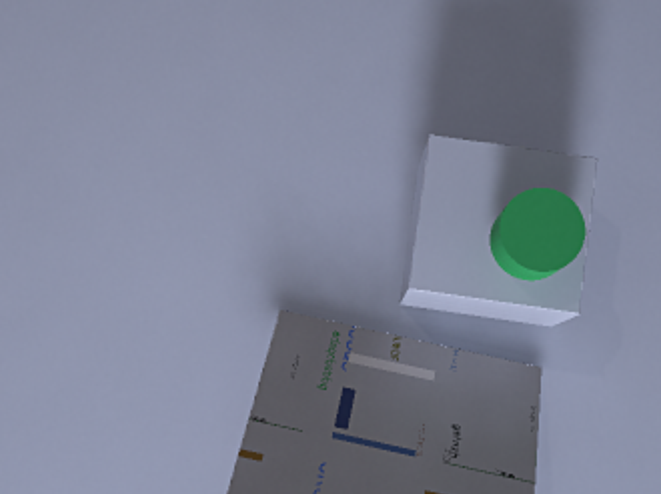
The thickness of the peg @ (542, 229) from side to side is 3 cm.
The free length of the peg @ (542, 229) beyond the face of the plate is 2 cm.
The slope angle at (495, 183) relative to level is 0°.
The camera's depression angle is 79°.
